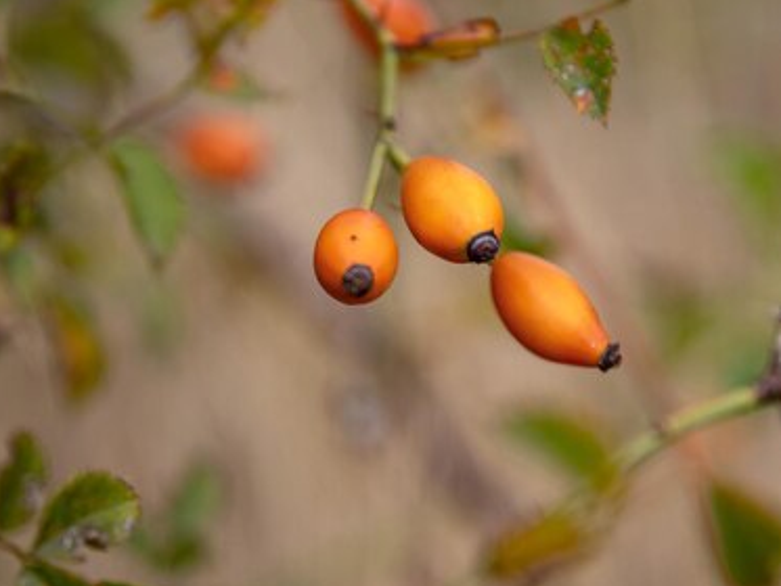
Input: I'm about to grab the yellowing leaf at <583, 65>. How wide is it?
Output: 0.4 inches.
